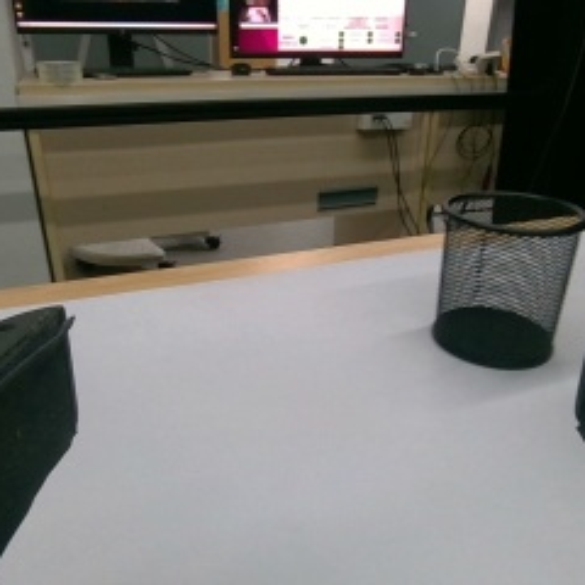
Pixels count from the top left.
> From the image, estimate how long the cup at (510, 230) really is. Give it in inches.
5
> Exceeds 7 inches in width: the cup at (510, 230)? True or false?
False
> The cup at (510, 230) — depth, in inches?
12
